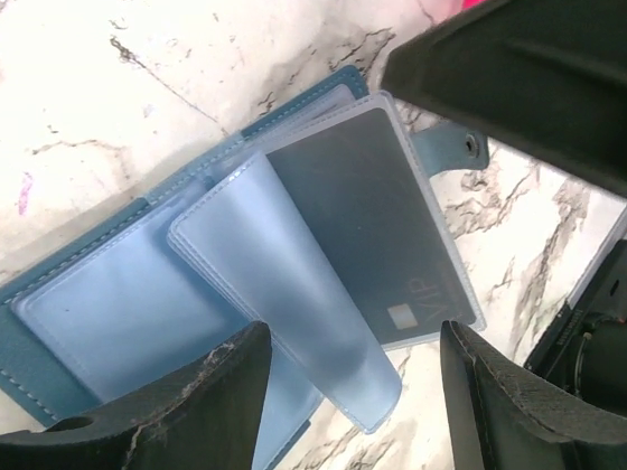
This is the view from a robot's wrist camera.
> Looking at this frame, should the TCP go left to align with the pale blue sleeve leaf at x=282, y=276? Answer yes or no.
yes
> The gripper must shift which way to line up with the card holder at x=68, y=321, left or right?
Going by the photo, left.
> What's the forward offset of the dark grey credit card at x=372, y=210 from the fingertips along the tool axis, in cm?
It's 3.1 centimeters.
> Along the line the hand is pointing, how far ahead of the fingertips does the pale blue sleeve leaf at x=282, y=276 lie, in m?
Approx. 0.014 meters.
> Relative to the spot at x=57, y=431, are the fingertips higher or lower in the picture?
The fingertips are higher in the picture.
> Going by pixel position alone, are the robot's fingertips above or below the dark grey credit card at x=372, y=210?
The robot's fingertips appear below the dark grey credit card at x=372, y=210 in the 2D image.
